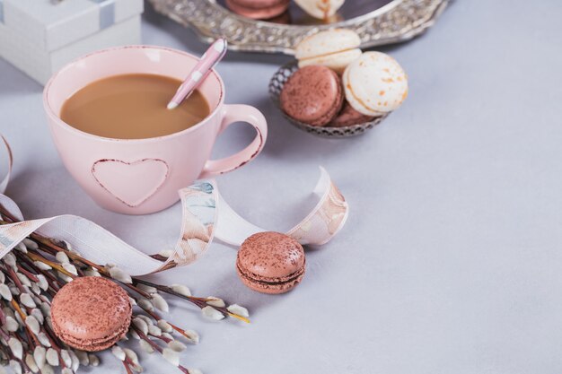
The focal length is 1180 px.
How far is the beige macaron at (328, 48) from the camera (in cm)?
83.6
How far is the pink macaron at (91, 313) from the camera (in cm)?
65.9
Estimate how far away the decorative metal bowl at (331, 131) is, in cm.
82.0
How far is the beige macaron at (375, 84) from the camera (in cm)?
80.6
